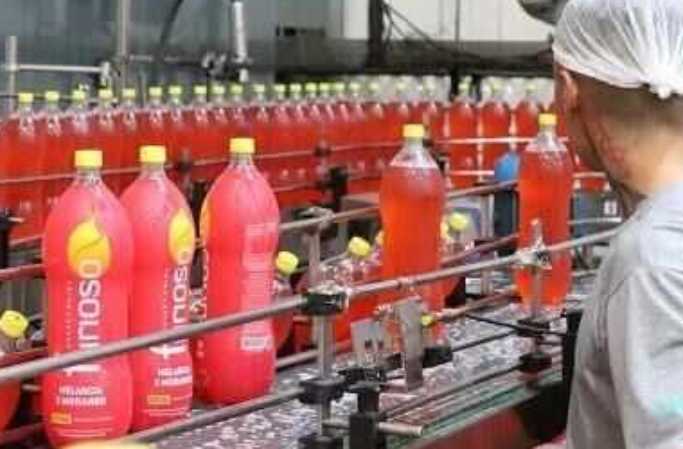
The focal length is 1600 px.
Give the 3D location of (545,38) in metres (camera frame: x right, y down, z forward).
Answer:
(0.93, -0.85, 7.40)

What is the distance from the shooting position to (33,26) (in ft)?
17.9

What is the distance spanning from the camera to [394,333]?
2009 mm

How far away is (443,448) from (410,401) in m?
0.09

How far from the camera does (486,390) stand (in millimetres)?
2335

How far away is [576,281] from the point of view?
10.5 feet

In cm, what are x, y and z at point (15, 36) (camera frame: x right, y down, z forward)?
(-109, -63, 533)

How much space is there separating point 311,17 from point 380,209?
15.6 ft

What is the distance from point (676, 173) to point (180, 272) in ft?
1.87

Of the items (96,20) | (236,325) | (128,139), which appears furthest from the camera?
(96,20)

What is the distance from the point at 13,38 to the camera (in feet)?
16.0

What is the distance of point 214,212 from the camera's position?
194cm

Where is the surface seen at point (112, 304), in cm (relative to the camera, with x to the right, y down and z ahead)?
(-24, 9, 170)

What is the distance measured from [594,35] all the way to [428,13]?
20.5ft

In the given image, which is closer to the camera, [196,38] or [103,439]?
[103,439]

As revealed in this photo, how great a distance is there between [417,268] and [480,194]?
28.5 inches

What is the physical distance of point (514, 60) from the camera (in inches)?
258

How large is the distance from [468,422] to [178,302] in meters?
0.54

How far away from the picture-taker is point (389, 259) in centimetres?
248

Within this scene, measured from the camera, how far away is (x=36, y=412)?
1.88 metres

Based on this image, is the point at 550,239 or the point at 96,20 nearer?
the point at 550,239

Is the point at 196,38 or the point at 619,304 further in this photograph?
the point at 196,38

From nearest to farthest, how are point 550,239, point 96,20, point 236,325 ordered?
1. point 236,325
2. point 550,239
3. point 96,20
